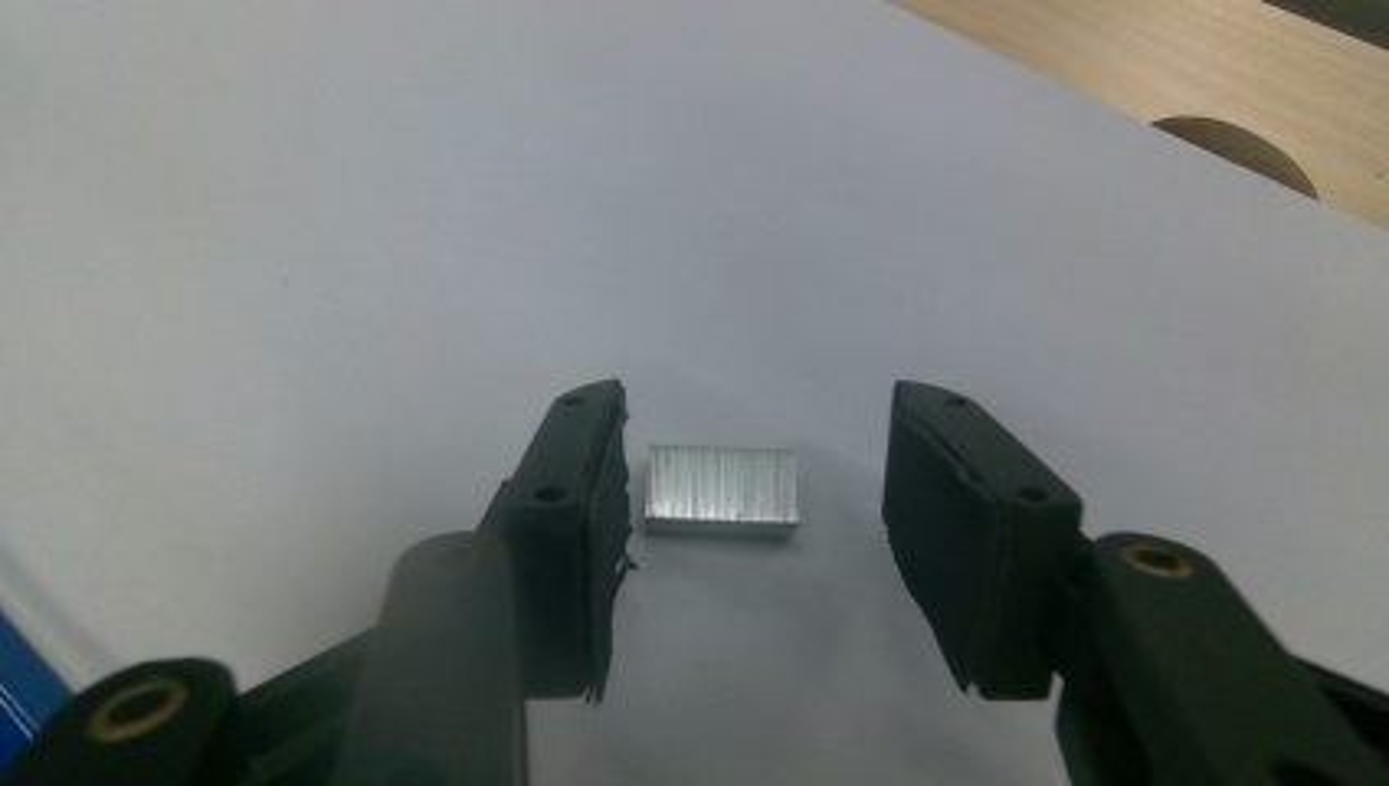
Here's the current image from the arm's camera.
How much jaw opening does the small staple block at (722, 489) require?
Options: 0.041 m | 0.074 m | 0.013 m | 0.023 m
0.013 m
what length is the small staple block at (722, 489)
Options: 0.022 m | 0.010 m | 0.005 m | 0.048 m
0.022 m
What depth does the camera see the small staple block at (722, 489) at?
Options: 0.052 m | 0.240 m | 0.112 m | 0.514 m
0.112 m
